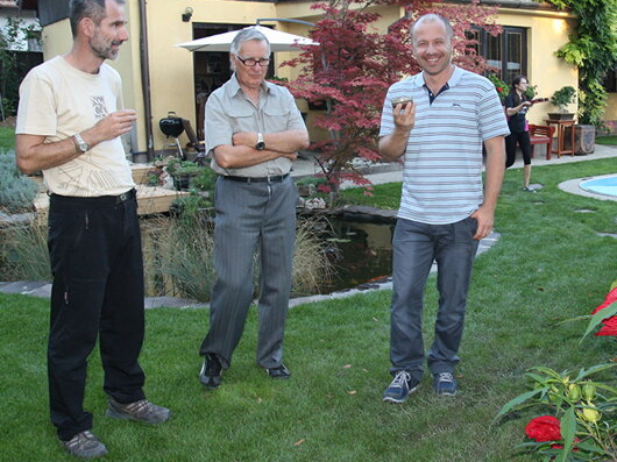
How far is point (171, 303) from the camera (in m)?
5.29
